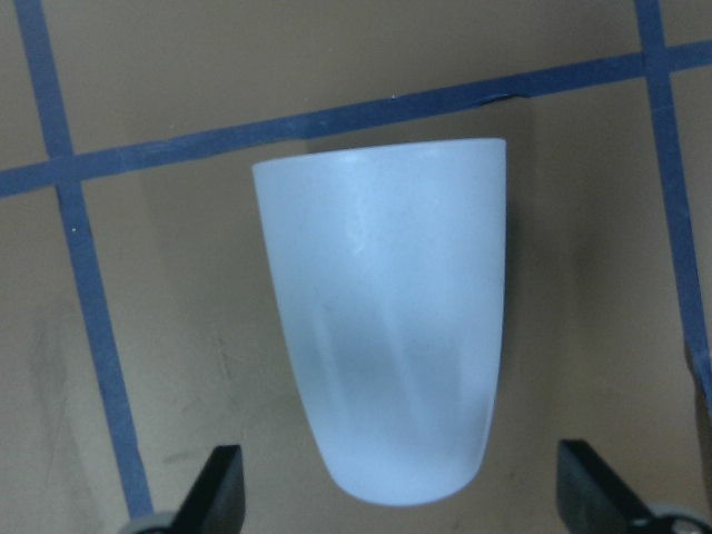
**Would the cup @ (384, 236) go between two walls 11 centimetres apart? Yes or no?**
Yes

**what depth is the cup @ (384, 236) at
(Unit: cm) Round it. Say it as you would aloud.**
Thirteen centimetres

